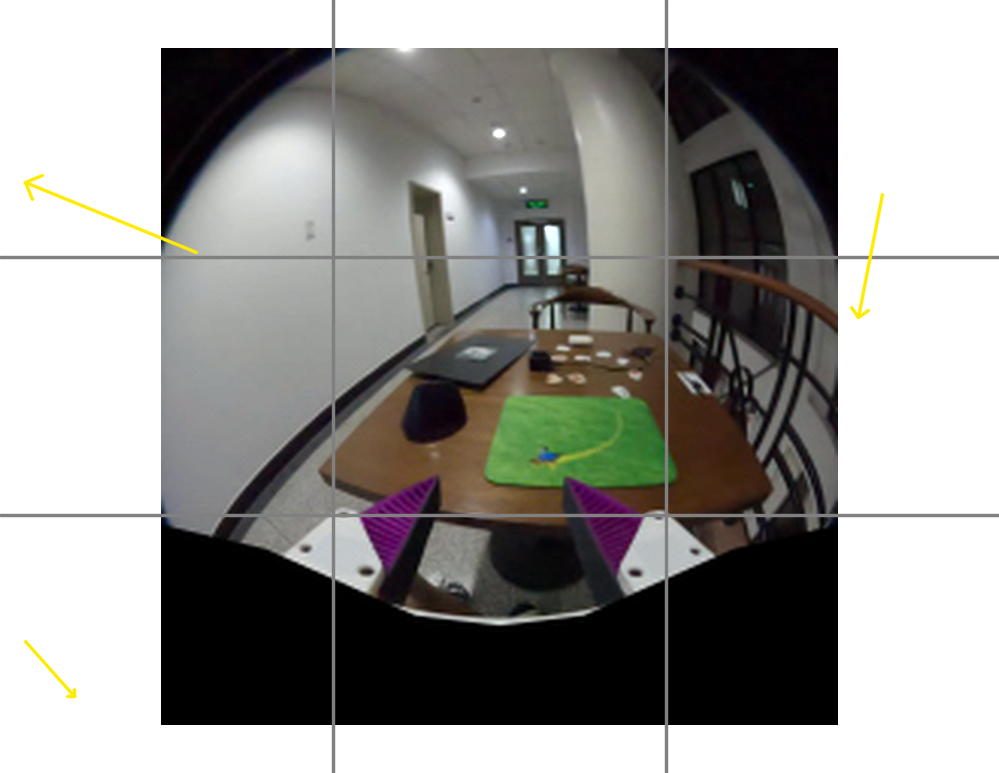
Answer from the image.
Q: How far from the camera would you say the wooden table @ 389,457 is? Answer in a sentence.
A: The distance between the camera and the wooden table @ 389,457 comes out to 36.0 centimetres.
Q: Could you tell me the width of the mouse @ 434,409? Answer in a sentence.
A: The width across the mouse @ 434,409 works out to 9.7 centimetres.
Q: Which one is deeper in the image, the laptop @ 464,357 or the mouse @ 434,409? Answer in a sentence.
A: Comparing the mouse @ 434,409 with the laptop @ 464,357, the object at greater depth is the laptop.
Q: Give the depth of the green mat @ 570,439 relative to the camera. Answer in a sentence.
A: The green mat @ 570,439 sits 37.0 centimetres from the camera.
